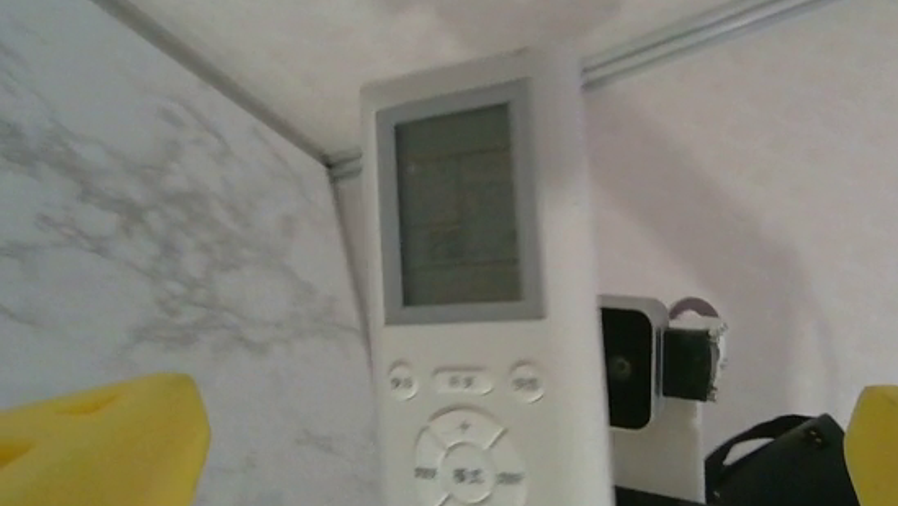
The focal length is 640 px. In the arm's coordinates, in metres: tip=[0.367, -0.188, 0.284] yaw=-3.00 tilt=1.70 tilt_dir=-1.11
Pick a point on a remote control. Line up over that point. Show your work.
Remote control: at (475, 364)
Where the gripper would land: left of the image
Gap right in the image ~ 0.003 m
Gap up in the image ~ 0.037 m
Image right, in the arm's axes = (cos(yaw), sin(yaw)) = (cos(-3.00), sin(-3.00)) = (-0.990, -0.141)
Image up, in the arm's axes = (-sin(yaw), cos(yaw)) = (0.141, -0.990)
Move = gap right * image right + gap up * image up = 0.003 * (-0.990, -0.141) + 0.037 * (0.141, -0.990) = (0.002, -0.037) m
New position = tip + move = (0.367, -0.188) + (0.002, -0.037) = (0.369, -0.225) m
Distance to move = sqrt(0.002**2 + (-0.037)**2) = 0.037 m
Lined up to begin with (within 0.02 m)? 0.037 >= 0.02, so no
